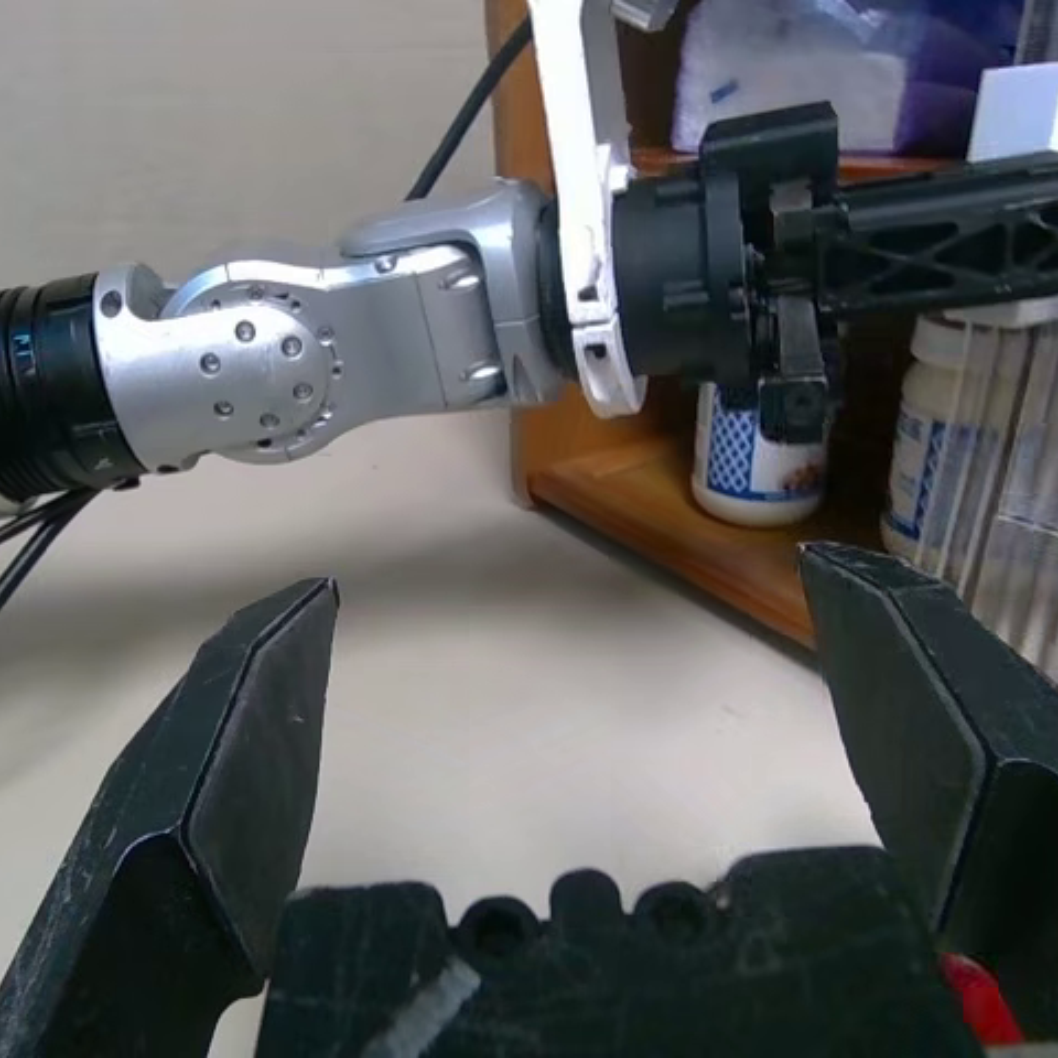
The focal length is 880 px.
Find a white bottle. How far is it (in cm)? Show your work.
Position in the image: (757, 483)
Edges: (696, 452), (826, 463)
Apparent size = √((826 − 696)² + (463 − 452)²) = 130 px
Real size ≈ 5.0 cm
Depth = focal length × real size / apparent size = 880 × 5.0 / 130 = 33.8 cm
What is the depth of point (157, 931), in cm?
6.7
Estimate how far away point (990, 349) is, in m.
0.206
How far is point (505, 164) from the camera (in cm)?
35.9
